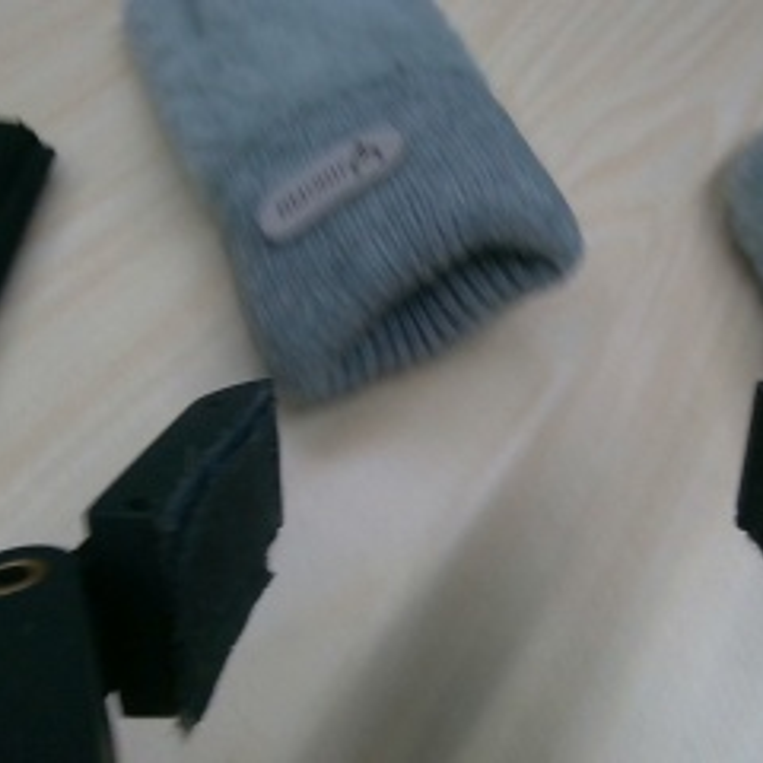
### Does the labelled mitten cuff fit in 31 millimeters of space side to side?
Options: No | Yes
No

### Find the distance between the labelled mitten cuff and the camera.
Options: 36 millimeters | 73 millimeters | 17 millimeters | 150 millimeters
150 millimeters

